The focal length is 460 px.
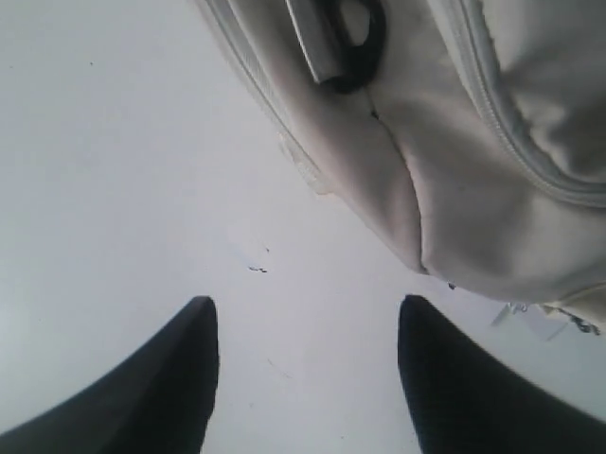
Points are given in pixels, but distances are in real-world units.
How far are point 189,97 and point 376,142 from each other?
22.6cm

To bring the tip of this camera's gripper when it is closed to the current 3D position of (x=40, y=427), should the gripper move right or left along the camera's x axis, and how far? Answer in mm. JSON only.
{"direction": "left", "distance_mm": 38}

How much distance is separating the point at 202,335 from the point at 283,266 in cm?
25.9

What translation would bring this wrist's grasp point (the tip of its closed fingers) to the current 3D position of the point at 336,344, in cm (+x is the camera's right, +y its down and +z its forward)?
(2.4, 7.2, 22.8)

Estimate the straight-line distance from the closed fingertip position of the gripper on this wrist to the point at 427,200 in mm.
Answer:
101

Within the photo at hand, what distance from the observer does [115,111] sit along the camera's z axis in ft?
1.305

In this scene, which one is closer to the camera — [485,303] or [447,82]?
[447,82]

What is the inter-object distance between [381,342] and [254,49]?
232 millimetres

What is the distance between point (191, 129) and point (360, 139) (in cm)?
21.6

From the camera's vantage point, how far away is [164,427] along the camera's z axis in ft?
0.259

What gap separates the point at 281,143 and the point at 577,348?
0.820 feet

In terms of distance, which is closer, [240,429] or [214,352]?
[214,352]

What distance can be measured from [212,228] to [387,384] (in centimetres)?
17.7

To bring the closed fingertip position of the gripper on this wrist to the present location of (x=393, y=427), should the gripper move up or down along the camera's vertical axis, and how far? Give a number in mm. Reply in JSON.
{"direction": "down", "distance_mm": 126}

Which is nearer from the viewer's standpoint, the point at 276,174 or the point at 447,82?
the point at 447,82

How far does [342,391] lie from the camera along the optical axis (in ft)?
1.132

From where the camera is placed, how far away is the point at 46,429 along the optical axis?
0.212 feet

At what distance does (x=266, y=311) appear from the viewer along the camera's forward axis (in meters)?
0.361

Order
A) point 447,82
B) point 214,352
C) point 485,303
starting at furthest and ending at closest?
point 485,303
point 447,82
point 214,352

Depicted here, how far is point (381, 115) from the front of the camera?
0.694 feet

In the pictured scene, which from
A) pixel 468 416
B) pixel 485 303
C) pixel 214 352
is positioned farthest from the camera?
pixel 485 303

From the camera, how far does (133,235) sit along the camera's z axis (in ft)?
1.277

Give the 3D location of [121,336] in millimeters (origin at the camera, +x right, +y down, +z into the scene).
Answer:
(-149, 108, 388)

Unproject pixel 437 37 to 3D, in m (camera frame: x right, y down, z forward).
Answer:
(0.057, -0.071, 0.198)

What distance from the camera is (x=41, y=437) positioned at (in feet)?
0.205

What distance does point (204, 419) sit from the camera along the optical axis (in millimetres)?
106

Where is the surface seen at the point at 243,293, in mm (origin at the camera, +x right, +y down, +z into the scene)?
(-46, 69, 366)
